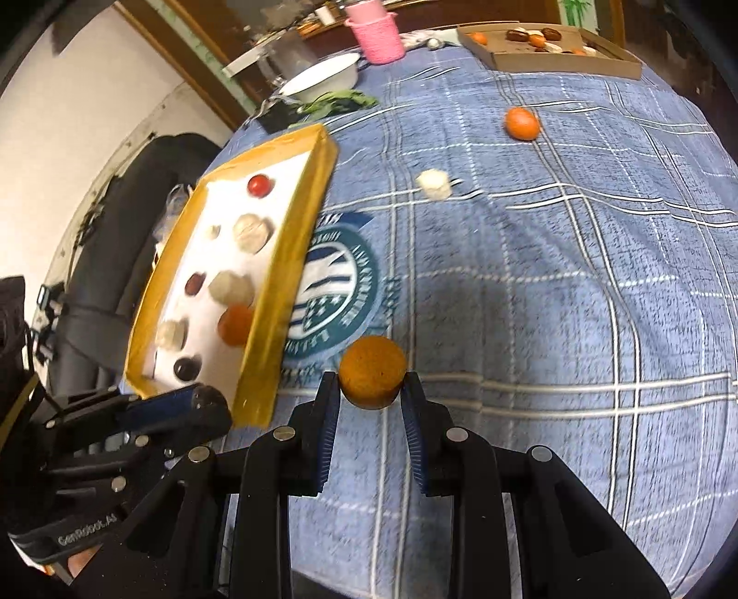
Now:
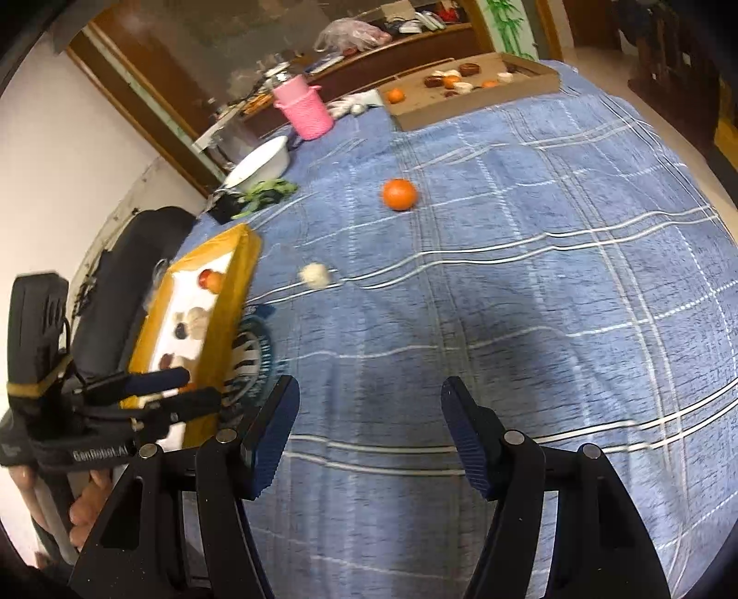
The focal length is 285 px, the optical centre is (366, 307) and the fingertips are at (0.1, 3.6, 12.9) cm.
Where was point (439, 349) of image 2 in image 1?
[599, 280]
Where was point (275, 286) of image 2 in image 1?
[370, 193]
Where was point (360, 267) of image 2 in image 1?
[487, 185]
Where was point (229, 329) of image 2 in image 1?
[301, 238]
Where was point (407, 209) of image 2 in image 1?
[528, 140]
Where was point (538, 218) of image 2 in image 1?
[651, 183]
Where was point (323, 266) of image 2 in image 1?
[446, 174]
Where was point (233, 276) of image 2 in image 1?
[309, 177]
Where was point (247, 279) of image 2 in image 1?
[324, 185]
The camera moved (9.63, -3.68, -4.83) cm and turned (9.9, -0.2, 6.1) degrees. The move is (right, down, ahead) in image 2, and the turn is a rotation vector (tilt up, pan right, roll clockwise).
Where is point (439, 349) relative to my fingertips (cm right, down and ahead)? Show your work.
Same point in image 1: (599, 280)
Lens distortion: too large to triangulate
Depth by eye ≈ 18.7 cm
Right of the camera = (x - centre x) · depth / focal length = (439 - 366) · 18.7 / 285 = 4.8 cm
Down from the camera = (y - centre y) · depth / focal length = (349 - 307) · 18.7 / 285 = 2.8 cm
Offset = (right, down, depth) - fingertips = (4.8, 2.8, 18.7) - (0.1, 3.6, 12.9) = (4.7, -0.8, 5.8) cm
Would the fingertips close on that exact spot? no
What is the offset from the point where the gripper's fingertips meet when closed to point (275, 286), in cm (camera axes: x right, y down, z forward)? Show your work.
Same point in image 1: (370, 193)
Lens distortion: small
Corrected for the turn = (370, 193) rotated by (-9.9, 0.2, -6.1) degrees = (362, 247)
Disparity in x = 362 - 275 = 87 px
Pixels from centre = 362 - 366 = -4 px
Depth = (focal length · move right - pixels from centre · move ahead) / disparity = (285 · 9.63 - (-4) · (-4.83)) / 87 = (2744.55 - 19.32) / 87 = 2725.23 / 87 = 31.3 cm
Right of the camera ≈ -10.4 cm
Down from the camera ≈ -2.4 cm
Offset = (right, down, depth) - fingertips = (-10.4, -2.4, 31.3) - (0.1, 3.6, 12.9) = (-10.5, -6.0, 18.4) cm
Would the fingertips close on that exact spot? no
